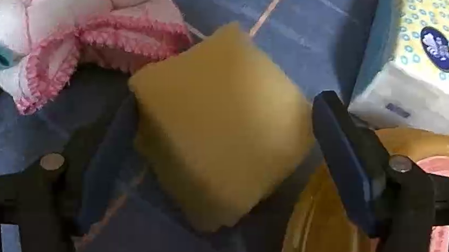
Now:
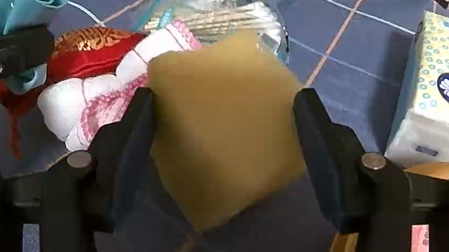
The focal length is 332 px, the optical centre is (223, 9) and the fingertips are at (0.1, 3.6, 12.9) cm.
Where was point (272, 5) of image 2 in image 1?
out of view
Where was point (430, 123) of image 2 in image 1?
[410, 81]
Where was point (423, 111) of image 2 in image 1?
[404, 66]
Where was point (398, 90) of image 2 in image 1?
[367, 33]
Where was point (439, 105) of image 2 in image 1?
[421, 62]
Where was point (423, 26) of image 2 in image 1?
out of view
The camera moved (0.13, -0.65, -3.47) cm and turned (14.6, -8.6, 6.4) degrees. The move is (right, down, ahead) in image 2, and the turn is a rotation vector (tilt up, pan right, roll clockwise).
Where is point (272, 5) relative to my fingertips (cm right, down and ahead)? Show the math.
Same point in image 1: out of view, so can't triangulate
Depth ≈ 33.1 cm
Right of the camera = (x − centre x) × depth ÷ focal length = (272 − 223) × 33.1 ÷ 332 = 4.9 cm
Down from the camera = (y − centre y) × depth ÷ focal length = (5 − 9) × 33.1 ÷ 332 = -0.4 cm
Offset = (right, down, depth) − fingertips = (4.9, -0.4, 33.1) − (0.1, 3.6, 12.9) = (4.8, -4.0, 20.2) cm
Would closing now pinch that exact spot? no
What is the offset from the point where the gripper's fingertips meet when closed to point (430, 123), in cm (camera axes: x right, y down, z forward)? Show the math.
Same point in image 1: (410, 81)
Lens distortion: too large to triangulate
Depth ≈ 14.7 cm
Right of the camera ≈ 11.2 cm
Down from the camera ≈ 6.2 cm
Offset = (right, down, depth) − fingertips = (11.2, 6.2, 14.7) − (0.1, 3.6, 12.9) = (11.1, 2.6, 1.8) cm
Would closing now pinch that exact spot? no
